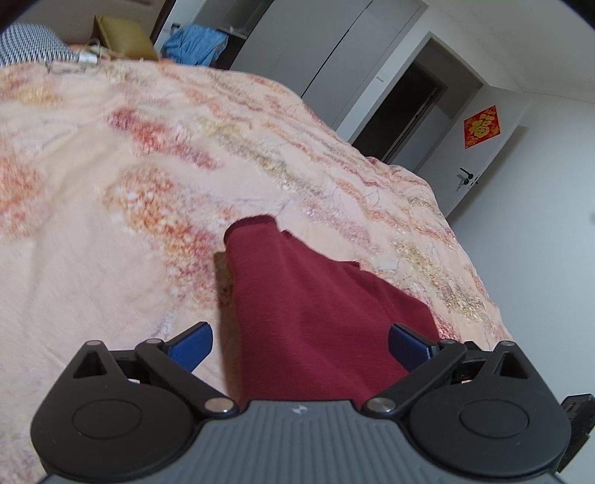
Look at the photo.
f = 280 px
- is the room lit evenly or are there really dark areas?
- the room is mostly lit by soft, even light, though the doorway at the back looks quite dark.
- Tell me which of point (501, 72) and the floral bedspread at (112, 231) is more distant from the lens. Use a full sentence.
- Between the floral bedspread at (112, 231) and point (501, 72), the one that lies farther from the camera is point (501, 72).
- How far from the floral bedspread at (112, 231) is the maroon garment at (316, 317)? Use a full sentence.
- The distance of the maroon garment at (316, 317) from the floral bedspread at (112, 231) is about 19.1 cm.
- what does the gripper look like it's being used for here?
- handling or folding cloth on a bed
- Which is closer to the camera if you compare point (147, 217) and point (373, 64)? Use a full sentence.
- For point (147, 217) versus point (373, 64), closer to the camera is point (147, 217).
- Depth to the maroon garment at (316, 317), please. Use a full sentence.
- The estimated depth of the maroon garment at (316, 317) from the camera is 21.9 cm.
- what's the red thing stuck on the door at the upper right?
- a red and gold diamond-shaped decoration
